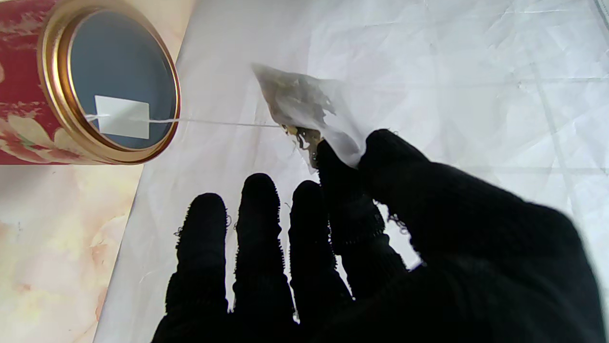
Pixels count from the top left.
**Question:** What distance separates the spot at (52, 279) from the spot at (481, 38)?
[A] 65 cm [B] 36 cm [C] 211 cm [D] 117 cm
**Answer:** A

**Question:** The spot at (126, 227) is how far from the spot at (147, 318)?
[A] 13 cm [B] 23 cm
**Answer:** A

**Question:** how much further is the spot at (481, 38) than the spot at (510, 161) from the cam
[A] 10 cm [B] 32 cm [C] 18 cm
**Answer:** A

